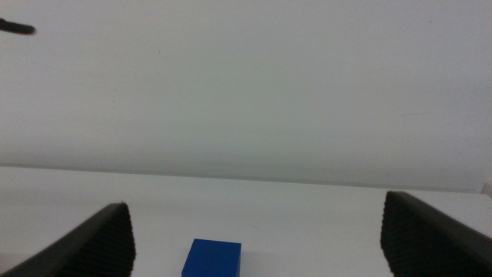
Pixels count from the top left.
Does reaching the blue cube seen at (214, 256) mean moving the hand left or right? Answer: Left.
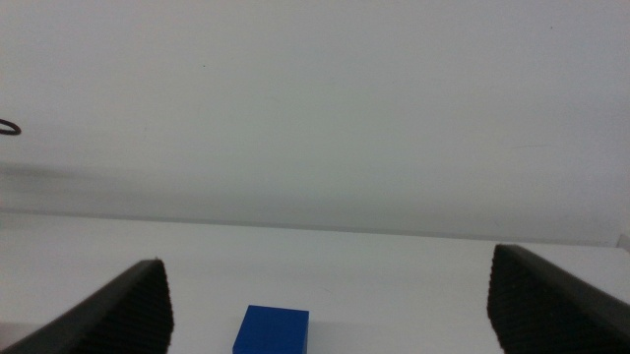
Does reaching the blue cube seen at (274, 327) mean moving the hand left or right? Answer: Left.
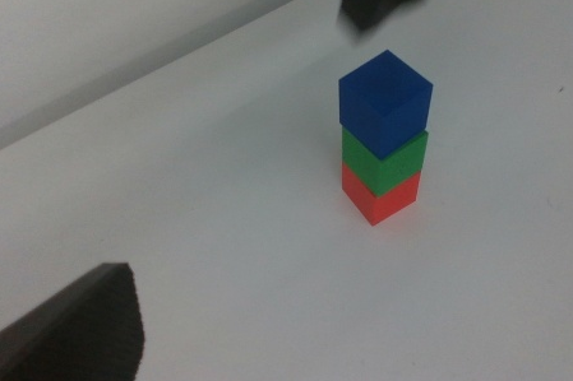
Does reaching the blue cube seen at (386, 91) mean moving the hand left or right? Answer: Right.
